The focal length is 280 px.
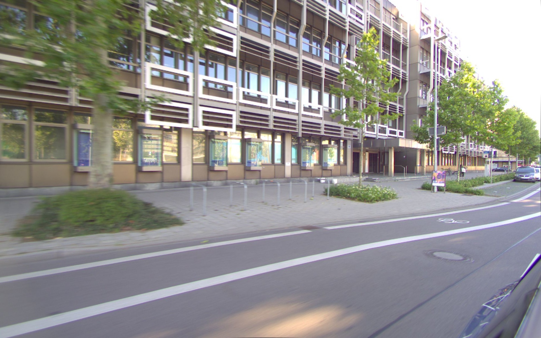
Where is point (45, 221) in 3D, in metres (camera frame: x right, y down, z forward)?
(-4.82, 1.16, 6.08)

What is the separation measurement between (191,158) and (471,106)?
17.7 m

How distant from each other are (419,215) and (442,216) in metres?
0.66

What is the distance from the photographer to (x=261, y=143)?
715 inches

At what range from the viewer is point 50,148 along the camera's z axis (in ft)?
36.8

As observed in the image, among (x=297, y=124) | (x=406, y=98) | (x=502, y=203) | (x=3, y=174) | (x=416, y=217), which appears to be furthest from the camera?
(x=406, y=98)

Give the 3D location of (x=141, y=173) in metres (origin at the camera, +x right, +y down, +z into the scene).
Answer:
(-5.94, 0.36, 13.21)

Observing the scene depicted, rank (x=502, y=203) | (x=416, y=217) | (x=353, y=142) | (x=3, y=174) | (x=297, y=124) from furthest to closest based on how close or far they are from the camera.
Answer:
1. (x=353, y=142)
2. (x=297, y=124)
3. (x=502, y=203)
4. (x=3, y=174)
5. (x=416, y=217)

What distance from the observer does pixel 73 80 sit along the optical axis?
5.71 metres

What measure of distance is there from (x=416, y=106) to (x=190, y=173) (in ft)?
98.3

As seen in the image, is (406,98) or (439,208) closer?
(439,208)

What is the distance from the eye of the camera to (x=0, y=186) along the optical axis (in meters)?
10.1

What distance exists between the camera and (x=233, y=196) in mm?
11612

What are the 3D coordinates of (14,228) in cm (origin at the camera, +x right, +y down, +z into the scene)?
(-527, 127, 585)

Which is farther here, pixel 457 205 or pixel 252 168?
pixel 252 168

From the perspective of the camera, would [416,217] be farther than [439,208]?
No

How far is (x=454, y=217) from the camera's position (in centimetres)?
868

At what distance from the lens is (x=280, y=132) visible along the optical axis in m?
19.7

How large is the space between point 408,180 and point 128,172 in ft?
67.8

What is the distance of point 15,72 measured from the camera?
587 cm

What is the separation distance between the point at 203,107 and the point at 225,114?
215 centimetres

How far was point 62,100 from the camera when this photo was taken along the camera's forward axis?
10.5 metres

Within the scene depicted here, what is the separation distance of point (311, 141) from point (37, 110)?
15.5m
